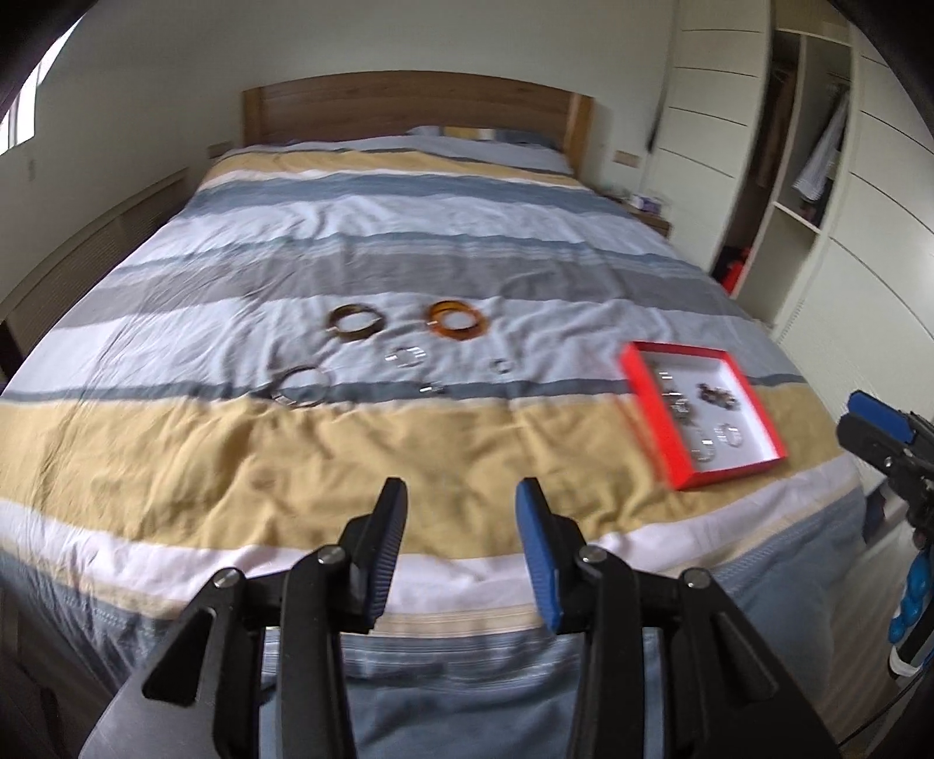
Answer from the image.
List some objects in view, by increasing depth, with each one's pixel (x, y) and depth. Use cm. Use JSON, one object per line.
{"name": "silver ring", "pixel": [730, 435], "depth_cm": 39.1}
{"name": "red box", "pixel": [638, 359], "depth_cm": 41.2}
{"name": "silver ring", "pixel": [682, 410], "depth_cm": 41.2}
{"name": "silver ring", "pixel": [405, 357], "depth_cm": 41.8}
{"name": "dark brown bracelet", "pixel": [340, 312], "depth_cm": 46.3}
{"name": "dark brown bracelet", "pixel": [434, 314], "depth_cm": 48.9}
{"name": "striped pillow", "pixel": [508, 136], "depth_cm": 144.2}
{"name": "wooden nightstand", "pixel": [660, 225], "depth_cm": 161.2}

